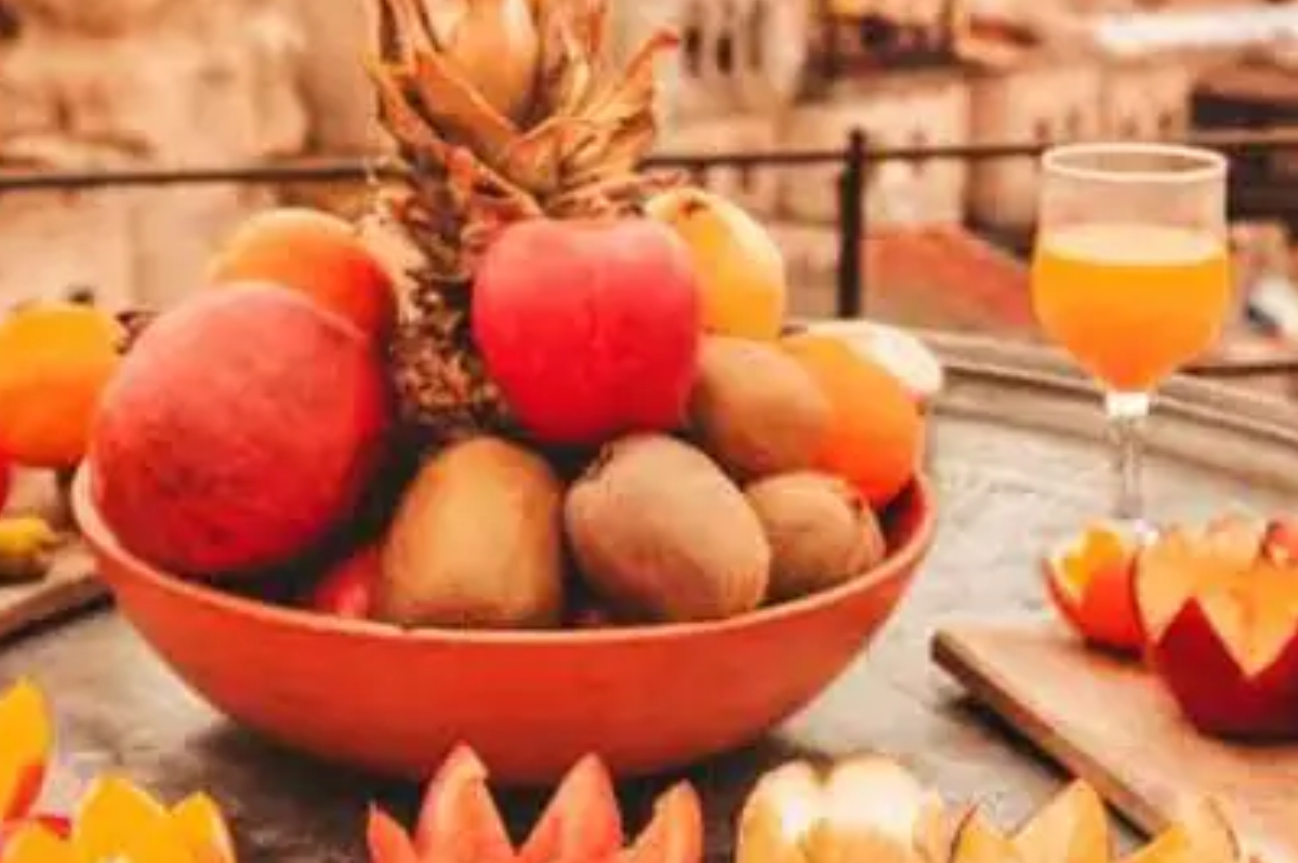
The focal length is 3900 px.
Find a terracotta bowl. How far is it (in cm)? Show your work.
Pixel: (504, 673)
Edges: (141, 634), (855, 660)
Apparent size = sqrt((855 - 141)^2 + (660 - 634)^2) = 714 px
Physical size ≈ 21.6 cm
Depth = focal length * physical size / apparent size = 3900 * 21.6 / 714 = 118.0 cm
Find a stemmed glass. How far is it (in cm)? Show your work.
Pixel: (1130, 277)
Edges: (1127, 523), (1134, 144)
Apparent size = sqrt((1134 - 1127)^2 + (523 - 144)^2) = 379 px
Physical size ≈ 14.1 cm
Depth = focal length * physical size / apparent size = 3900 * 14.1 / 379 = 145.1 cm
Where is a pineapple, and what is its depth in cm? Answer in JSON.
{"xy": [485, 37], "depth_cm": 119.3}
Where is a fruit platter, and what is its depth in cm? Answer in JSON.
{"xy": [504, 381], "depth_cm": 117.5}
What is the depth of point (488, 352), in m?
1.174
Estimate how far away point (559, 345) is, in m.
1.159
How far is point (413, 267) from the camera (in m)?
1.222
